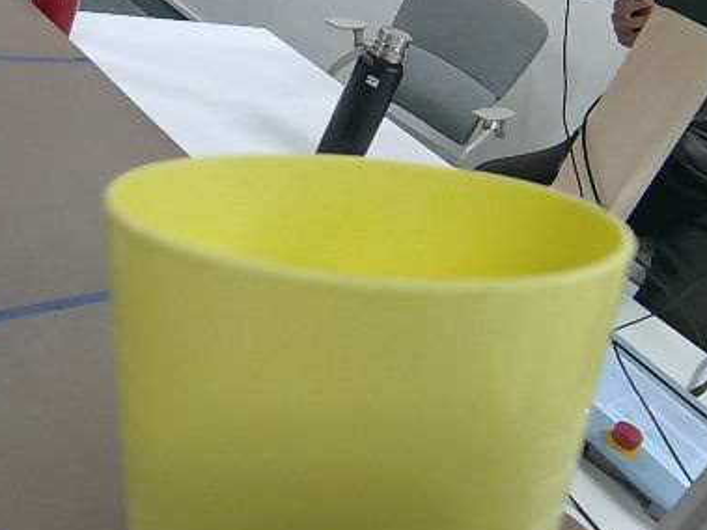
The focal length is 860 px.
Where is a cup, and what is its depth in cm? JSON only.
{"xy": [362, 342], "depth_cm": 11.4}
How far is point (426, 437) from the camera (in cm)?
11.9
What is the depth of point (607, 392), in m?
0.97
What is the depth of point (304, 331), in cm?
11.5
